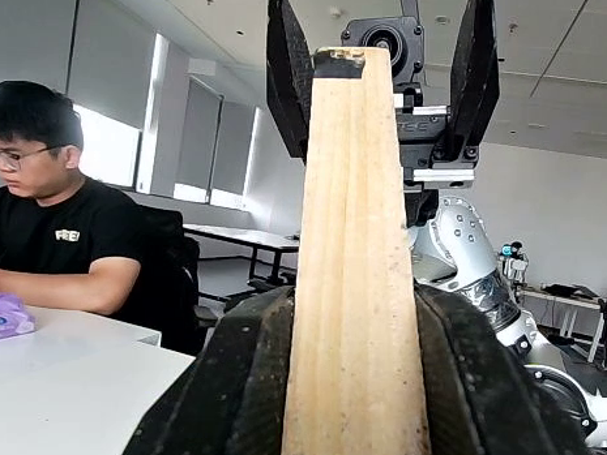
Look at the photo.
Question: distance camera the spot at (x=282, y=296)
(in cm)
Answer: 8.8

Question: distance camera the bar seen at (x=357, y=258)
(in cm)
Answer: 9.1

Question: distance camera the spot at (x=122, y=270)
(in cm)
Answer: 101.5

